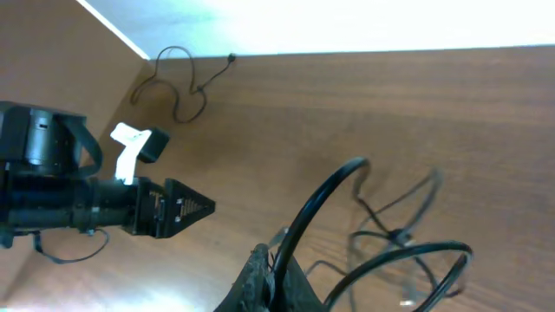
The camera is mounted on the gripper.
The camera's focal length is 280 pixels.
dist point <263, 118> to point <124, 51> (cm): 60.2
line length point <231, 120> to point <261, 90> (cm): 10.0
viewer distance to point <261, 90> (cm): 66.0
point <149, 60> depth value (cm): 96.0
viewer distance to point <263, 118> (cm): 62.0
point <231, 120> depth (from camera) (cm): 65.9
